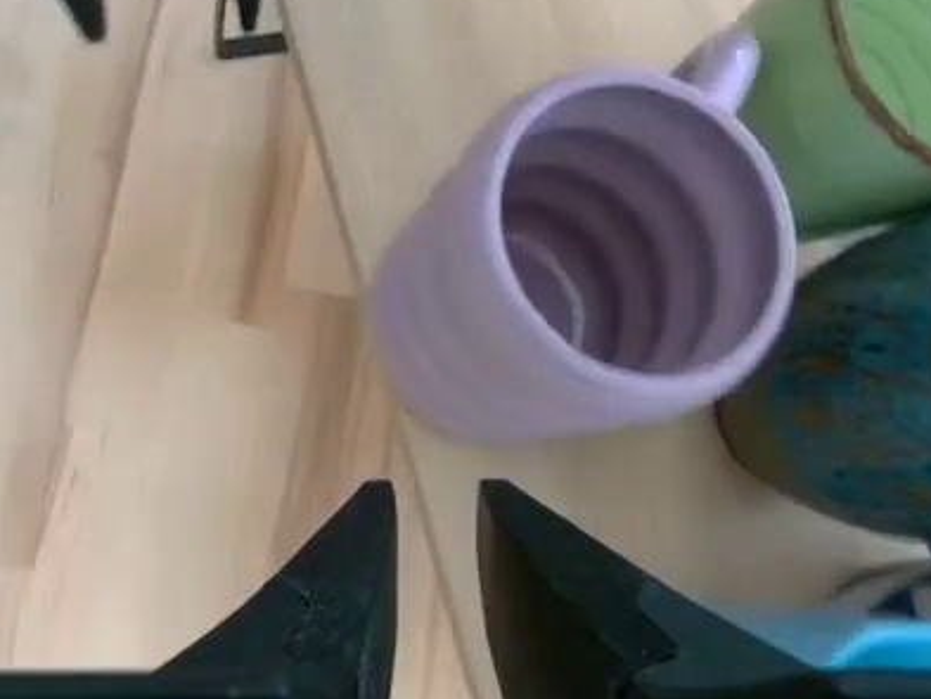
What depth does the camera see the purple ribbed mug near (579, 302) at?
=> It's 25.2 centimeters away.
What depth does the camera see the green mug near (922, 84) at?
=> It's 21.1 centimeters away.
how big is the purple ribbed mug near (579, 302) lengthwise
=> I'd put the purple ribbed mug near (579, 302) at 11.9 centimeters.
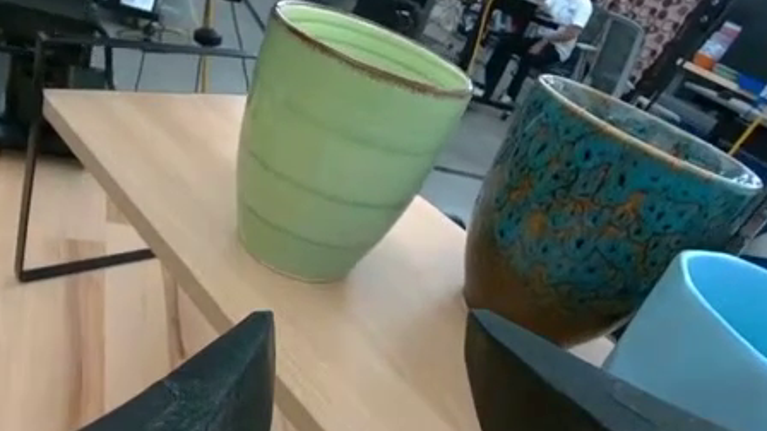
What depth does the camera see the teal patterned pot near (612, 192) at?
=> It's 20.8 centimeters away.
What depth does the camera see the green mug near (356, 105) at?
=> It's 20.0 centimeters away.
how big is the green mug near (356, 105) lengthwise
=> I'd put the green mug near (356, 105) at 12.5 centimeters.
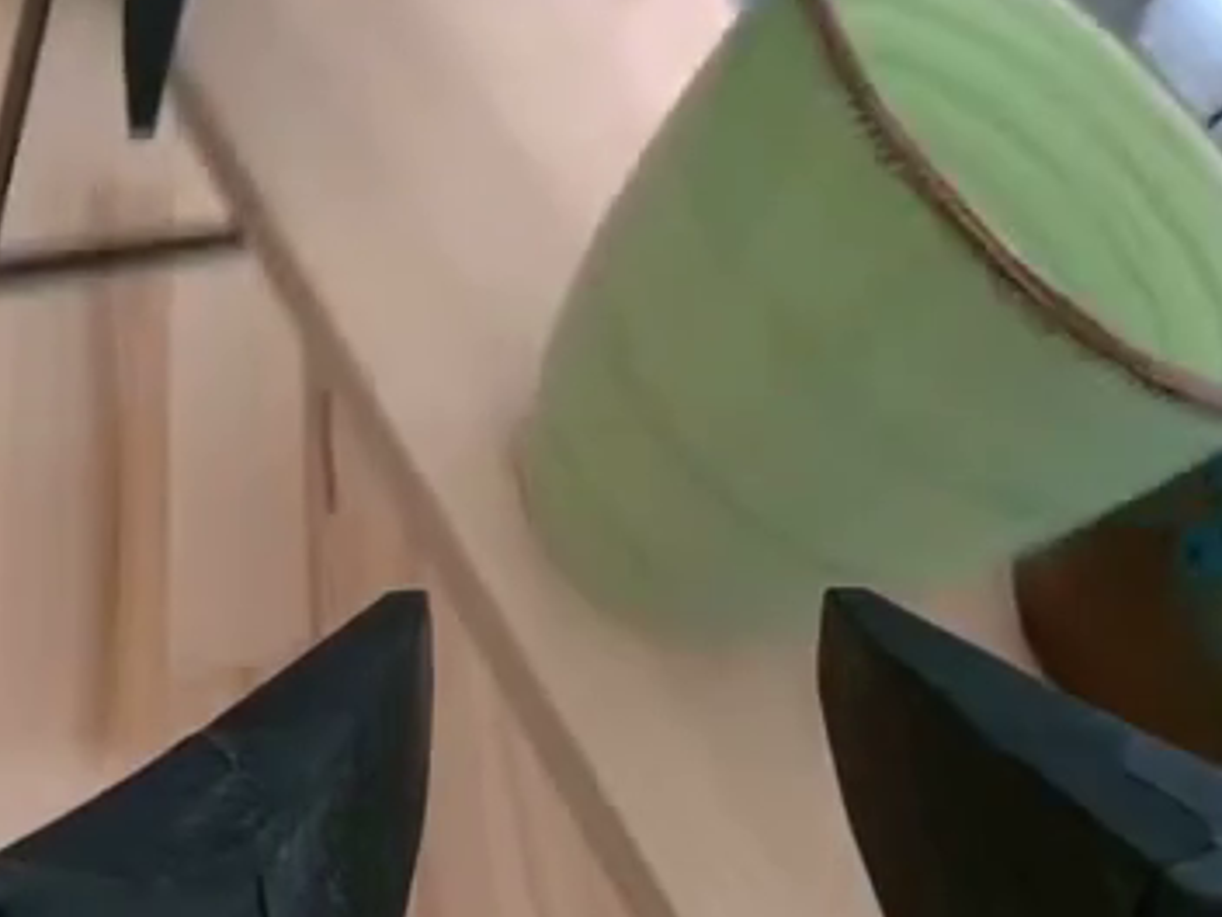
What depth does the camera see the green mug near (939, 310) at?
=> It's 13.1 centimeters away.
